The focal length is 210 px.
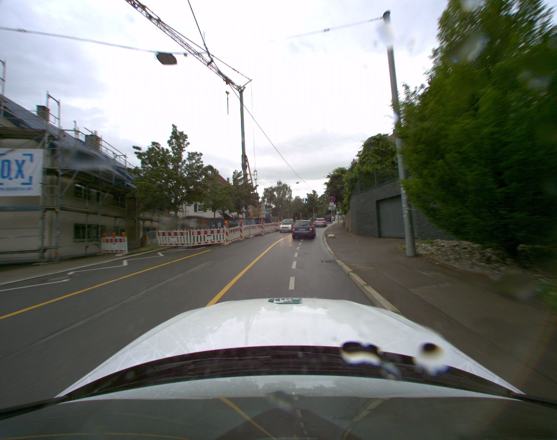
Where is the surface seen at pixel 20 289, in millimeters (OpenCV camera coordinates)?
(-6372, 1707, 5069)

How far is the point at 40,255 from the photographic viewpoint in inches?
458

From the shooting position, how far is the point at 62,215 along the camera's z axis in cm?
1272

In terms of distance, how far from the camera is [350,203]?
708 inches

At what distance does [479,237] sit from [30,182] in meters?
18.4

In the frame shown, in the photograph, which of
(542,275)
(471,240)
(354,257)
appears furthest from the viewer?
(354,257)

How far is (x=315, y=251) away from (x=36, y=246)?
15403 mm

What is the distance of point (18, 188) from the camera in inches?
412

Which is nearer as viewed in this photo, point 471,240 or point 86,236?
point 471,240

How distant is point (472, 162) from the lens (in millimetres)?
4393

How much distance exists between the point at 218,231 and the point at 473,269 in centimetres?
1201

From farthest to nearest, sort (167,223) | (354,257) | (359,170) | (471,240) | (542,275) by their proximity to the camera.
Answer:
(167,223), (359,170), (354,257), (471,240), (542,275)

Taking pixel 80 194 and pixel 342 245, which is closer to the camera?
pixel 342 245

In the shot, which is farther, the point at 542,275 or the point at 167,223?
the point at 167,223

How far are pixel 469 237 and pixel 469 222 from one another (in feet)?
1.49

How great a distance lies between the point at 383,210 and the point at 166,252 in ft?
41.0

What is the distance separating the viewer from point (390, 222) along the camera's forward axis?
12.0 metres

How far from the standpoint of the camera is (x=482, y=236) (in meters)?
4.63

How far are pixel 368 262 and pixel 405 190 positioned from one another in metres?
2.34

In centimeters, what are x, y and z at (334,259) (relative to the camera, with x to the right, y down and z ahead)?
(190, 147, 767)

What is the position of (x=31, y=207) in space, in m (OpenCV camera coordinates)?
(-14.11, -0.64, 11.71)

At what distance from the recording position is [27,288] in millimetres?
5114

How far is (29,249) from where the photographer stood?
10.5m
